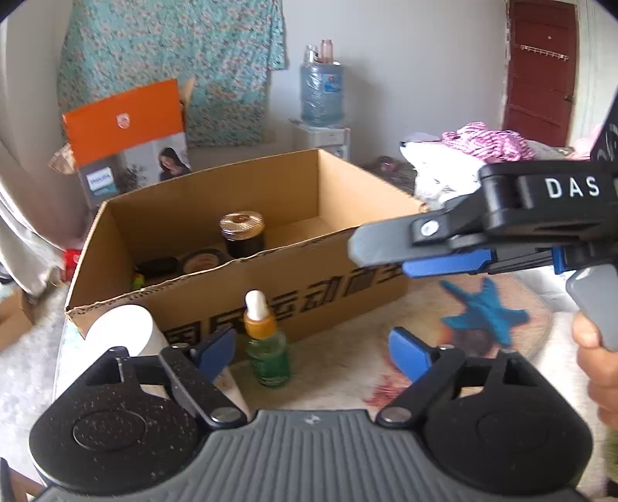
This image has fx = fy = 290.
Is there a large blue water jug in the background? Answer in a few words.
Yes, by the wall.

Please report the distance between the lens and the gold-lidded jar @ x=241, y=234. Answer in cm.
36.3

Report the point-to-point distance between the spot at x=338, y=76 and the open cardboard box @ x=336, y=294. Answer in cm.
157.4

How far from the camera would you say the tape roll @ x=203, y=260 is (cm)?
36.2

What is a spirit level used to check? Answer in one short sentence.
It checks whether a surface is level or upright.

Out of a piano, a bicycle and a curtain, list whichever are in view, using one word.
Curtain

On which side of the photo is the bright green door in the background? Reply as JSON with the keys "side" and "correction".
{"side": "right", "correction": "The door is dark red, not bright green."}

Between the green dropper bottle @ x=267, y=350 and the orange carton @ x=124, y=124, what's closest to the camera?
green dropper bottle

